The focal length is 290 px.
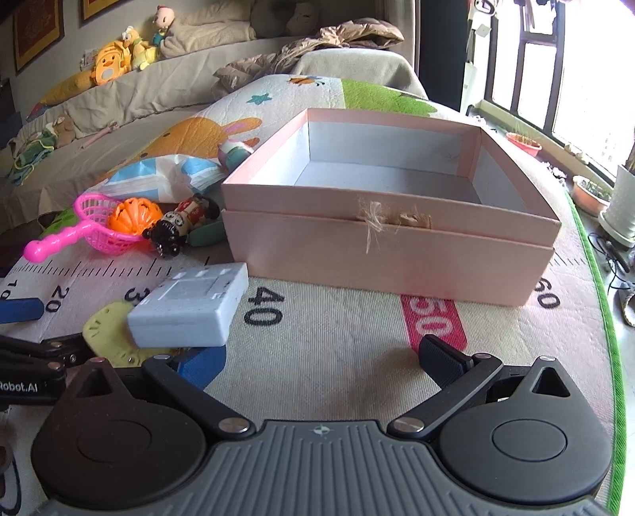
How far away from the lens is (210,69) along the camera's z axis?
41.01 inches

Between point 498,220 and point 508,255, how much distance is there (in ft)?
0.079

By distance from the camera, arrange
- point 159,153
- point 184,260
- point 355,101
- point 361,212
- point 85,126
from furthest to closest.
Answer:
point 85,126 > point 355,101 > point 159,153 > point 184,260 > point 361,212

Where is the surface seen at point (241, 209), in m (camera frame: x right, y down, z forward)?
(-0.048, -0.035, 0.173)

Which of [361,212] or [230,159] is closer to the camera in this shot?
[361,212]

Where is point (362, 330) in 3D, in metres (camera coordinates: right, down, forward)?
(0.024, 0.036, 0.166)

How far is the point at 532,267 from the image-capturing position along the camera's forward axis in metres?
0.145

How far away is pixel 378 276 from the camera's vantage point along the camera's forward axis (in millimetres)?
179

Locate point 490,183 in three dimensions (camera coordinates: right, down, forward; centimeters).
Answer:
(15.9, -7.9, 23.8)

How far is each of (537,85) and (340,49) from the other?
2.786 metres

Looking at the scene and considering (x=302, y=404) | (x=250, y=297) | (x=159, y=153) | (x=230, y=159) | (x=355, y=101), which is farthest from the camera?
(x=355, y=101)

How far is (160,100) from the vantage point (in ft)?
3.666

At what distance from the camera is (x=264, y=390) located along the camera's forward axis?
14.0 centimetres

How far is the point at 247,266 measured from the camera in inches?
7.81

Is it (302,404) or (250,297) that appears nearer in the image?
(302,404)

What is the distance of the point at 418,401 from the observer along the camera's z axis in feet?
0.431

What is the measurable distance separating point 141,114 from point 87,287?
1.427 metres

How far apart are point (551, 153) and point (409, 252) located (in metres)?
2.711

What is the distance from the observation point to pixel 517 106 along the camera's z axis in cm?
232.5

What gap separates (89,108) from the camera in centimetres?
110.2

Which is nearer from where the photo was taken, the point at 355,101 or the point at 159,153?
the point at 159,153

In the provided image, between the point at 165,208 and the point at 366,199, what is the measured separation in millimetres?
216

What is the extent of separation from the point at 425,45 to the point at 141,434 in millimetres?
1257
